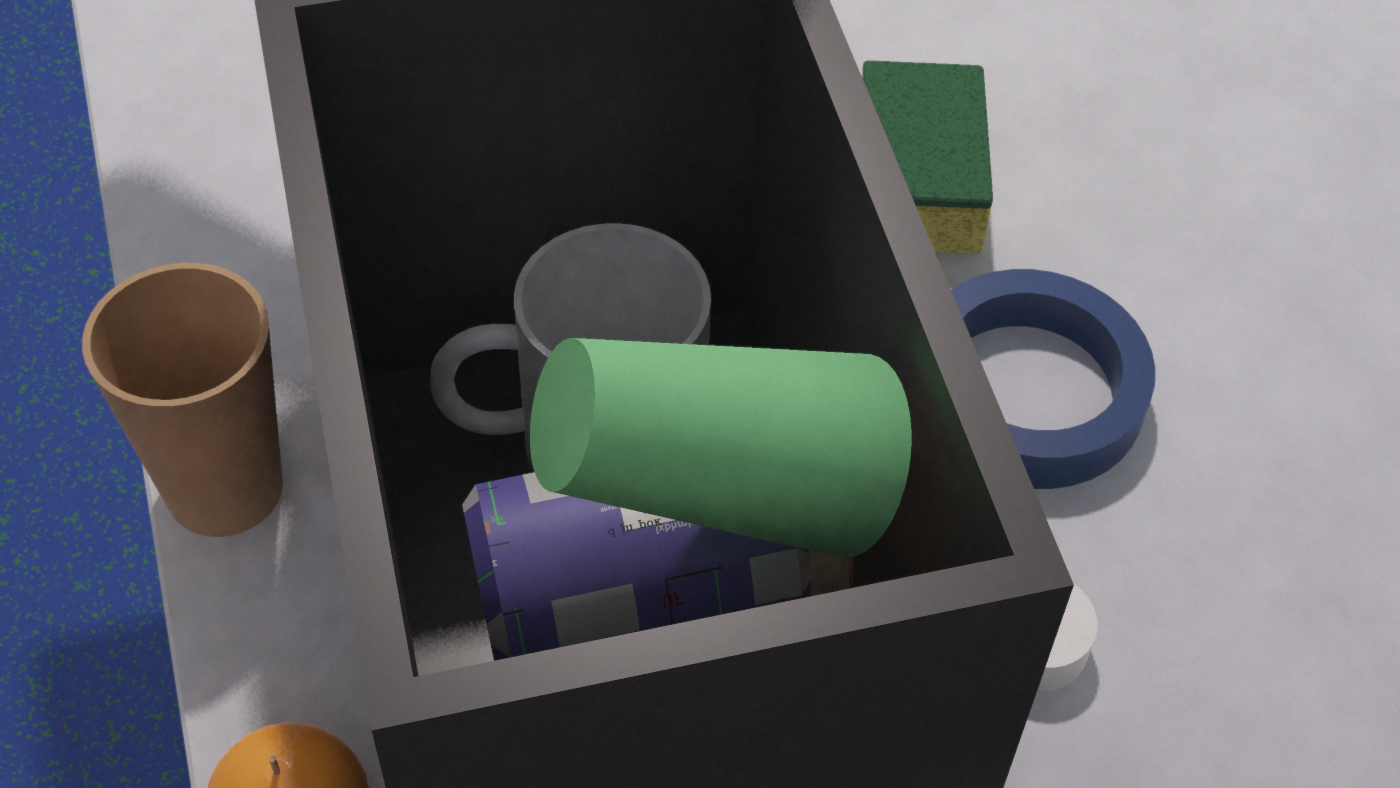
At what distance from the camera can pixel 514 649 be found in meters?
0.656

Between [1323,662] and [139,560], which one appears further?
[139,560]

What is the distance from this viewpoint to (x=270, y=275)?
895 millimetres

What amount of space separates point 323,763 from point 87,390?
38.74 inches

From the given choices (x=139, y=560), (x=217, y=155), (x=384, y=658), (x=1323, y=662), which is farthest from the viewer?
(x=139, y=560)

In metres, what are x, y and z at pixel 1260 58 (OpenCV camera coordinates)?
(0.289, -0.173, 0.997)

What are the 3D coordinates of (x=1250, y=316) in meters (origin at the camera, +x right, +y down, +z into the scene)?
(0.255, -0.036, 0.894)

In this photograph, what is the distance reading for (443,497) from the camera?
0.820 meters

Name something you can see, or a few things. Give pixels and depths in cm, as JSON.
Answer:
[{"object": "sponge", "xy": [938, 144], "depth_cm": 90.2}]

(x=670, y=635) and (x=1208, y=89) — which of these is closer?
(x=670, y=635)

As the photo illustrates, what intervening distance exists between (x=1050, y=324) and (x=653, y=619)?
30.2cm

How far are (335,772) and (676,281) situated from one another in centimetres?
24.0

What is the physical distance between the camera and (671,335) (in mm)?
822

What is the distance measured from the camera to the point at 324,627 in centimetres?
78.5

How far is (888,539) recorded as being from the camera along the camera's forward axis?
69.5cm

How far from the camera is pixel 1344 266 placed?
0.914 m

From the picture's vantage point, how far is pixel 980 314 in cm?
87.1

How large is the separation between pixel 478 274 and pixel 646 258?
3.07 inches
